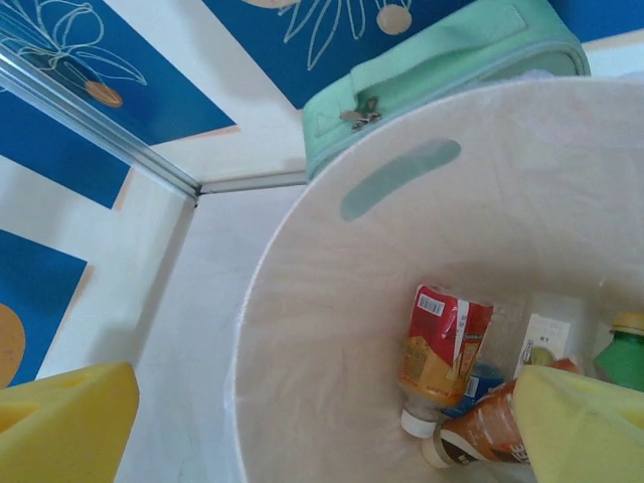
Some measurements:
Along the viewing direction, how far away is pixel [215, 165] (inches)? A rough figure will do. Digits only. 31
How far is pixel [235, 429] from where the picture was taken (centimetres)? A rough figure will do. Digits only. 20
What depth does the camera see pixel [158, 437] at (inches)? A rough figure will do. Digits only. 25
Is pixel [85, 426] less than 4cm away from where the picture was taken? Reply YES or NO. NO
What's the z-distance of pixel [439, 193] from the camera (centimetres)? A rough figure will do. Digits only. 28
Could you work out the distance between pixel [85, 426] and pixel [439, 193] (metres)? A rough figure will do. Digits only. 0.26
